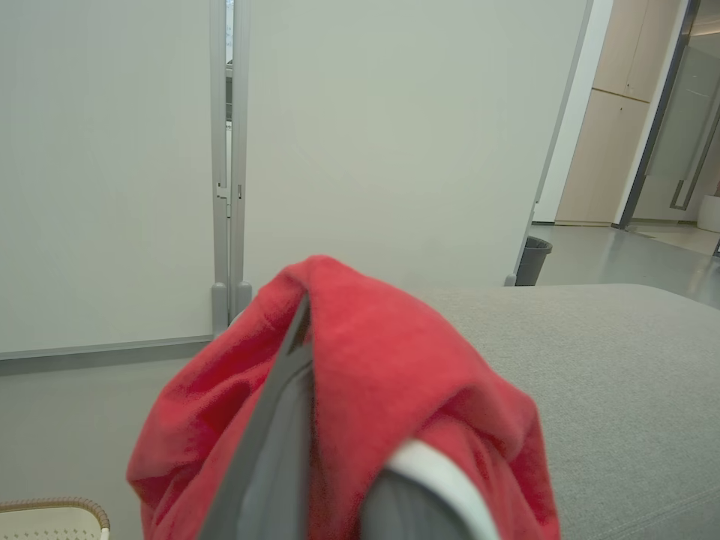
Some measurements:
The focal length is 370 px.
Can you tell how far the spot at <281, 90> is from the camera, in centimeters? The spot at <281, 90> sits about 85.8 cm away.
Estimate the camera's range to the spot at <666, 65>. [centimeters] It's 351.0 cm away.
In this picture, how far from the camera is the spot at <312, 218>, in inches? It's roughly 39.4 in from the lens.
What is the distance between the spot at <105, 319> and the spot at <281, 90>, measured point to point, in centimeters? The distance is about 72.7 cm.
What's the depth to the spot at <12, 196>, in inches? That's 27.4 in.
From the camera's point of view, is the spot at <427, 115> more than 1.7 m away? no
